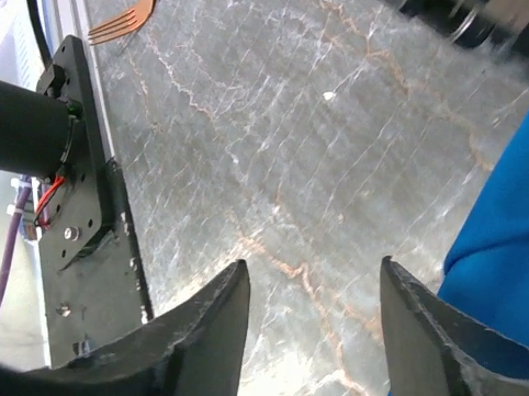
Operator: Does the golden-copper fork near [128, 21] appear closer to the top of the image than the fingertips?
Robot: Yep
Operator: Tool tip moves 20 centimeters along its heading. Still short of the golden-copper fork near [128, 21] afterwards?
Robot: Yep
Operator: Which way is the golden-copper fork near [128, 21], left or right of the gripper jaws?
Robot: Left
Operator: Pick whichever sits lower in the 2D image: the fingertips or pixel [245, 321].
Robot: Pixel [245, 321]
